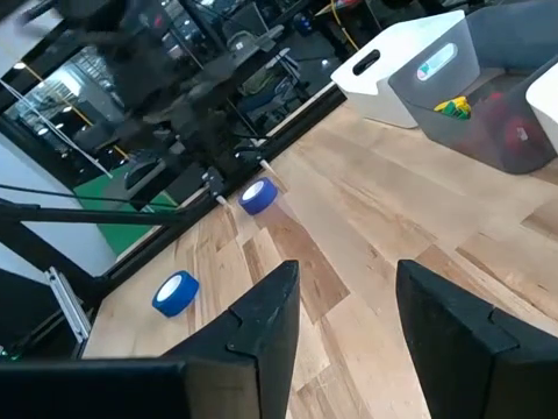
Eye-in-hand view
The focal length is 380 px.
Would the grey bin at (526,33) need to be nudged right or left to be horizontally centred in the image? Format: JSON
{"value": "left"}
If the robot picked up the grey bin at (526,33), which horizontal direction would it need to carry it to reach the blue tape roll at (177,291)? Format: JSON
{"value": "left"}
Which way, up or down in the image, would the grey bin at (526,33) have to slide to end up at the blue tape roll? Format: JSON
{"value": "down"}
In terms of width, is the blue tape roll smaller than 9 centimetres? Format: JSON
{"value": true}
